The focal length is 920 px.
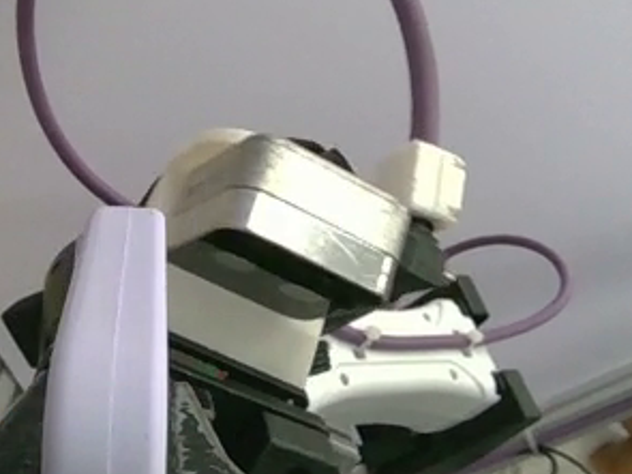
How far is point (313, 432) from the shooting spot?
0.749 feet

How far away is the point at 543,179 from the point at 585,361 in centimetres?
17.7

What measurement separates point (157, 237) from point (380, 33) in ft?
2.257

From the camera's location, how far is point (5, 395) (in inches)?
33.76

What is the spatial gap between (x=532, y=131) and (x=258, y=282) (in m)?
0.645

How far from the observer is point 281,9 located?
0.768 m

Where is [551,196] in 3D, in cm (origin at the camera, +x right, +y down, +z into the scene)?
(19.7, -3.5, 83.4)

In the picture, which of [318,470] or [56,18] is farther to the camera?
[56,18]

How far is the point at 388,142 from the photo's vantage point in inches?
31.68

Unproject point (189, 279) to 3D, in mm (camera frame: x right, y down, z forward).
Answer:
(-31, 10, 218)

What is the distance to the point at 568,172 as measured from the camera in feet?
2.718

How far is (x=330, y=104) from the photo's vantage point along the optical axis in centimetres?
79.4

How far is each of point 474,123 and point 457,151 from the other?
27 mm

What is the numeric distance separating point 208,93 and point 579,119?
1.022 feet

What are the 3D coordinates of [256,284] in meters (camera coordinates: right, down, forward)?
(-0.014, 0.011, 0.212)

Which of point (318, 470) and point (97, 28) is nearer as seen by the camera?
point (318, 470)

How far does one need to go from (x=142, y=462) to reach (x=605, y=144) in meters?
0.783

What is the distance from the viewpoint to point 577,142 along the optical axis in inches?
32.33

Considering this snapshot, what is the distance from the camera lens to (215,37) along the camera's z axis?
0.773 metres

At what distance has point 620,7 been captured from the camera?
790 millimetres
